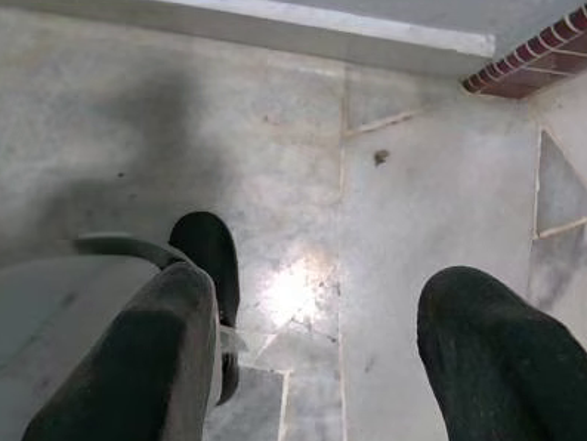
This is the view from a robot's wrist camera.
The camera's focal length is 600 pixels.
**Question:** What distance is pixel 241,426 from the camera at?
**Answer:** 625 mm.

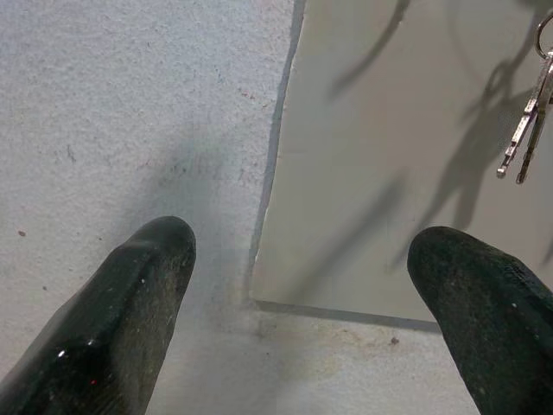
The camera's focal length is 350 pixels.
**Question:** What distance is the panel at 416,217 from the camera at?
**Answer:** 182 mm.

